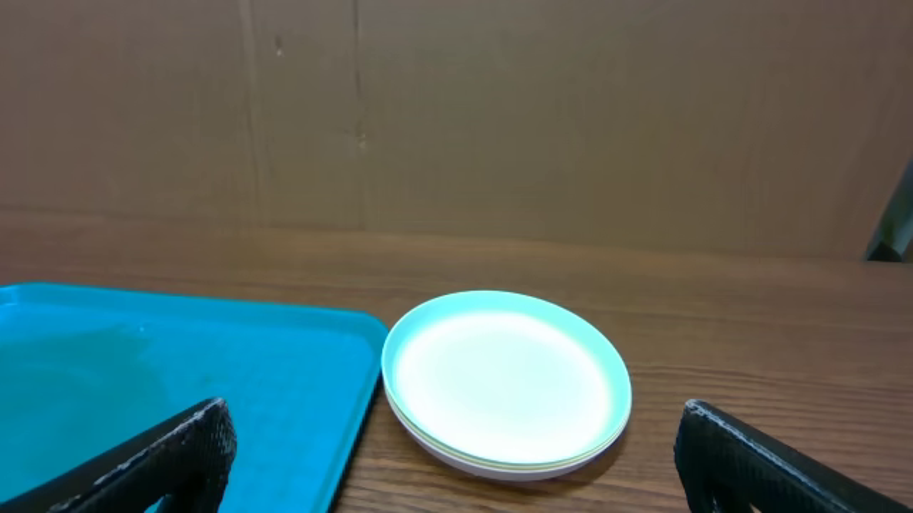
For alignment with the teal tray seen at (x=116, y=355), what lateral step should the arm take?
Just about 284 mm left.

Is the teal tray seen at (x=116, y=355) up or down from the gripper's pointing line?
The gripper should go down.

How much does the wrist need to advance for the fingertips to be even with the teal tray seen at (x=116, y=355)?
241 mm.

